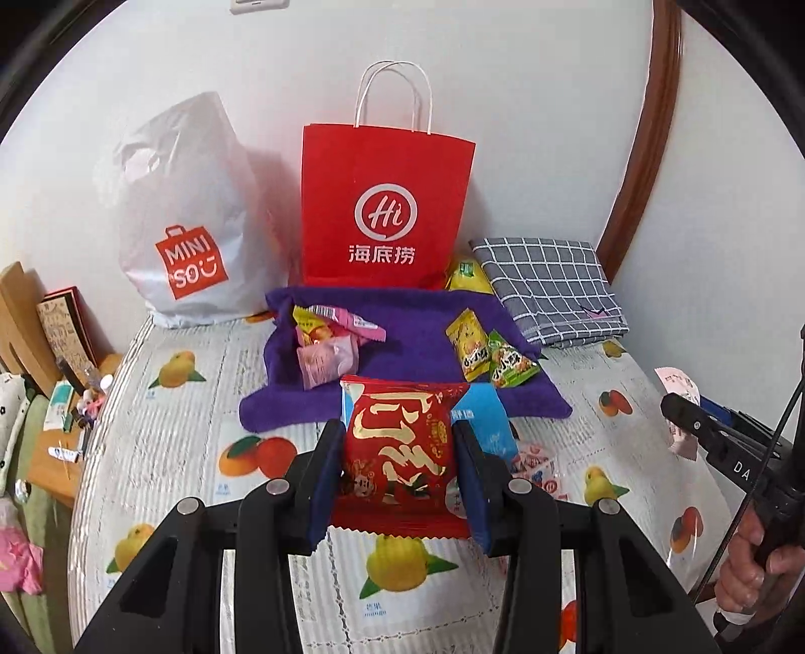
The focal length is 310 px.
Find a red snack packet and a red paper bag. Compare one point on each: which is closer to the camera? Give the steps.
Red snack packet: at (398, 443), depth ≈ 9.8 cm
Red paper bag: at (384, 193), depth ≈ 36.6 cm
Comparison: 9.8 < 36.6
Closer: red snack packet
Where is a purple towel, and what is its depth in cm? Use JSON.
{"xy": [415, 319], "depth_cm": 46.6}
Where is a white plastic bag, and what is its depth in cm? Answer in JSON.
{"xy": [199, 250], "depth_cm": 32.5}
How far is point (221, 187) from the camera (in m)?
0.277
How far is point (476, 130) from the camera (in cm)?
41.1
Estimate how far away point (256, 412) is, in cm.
28.5
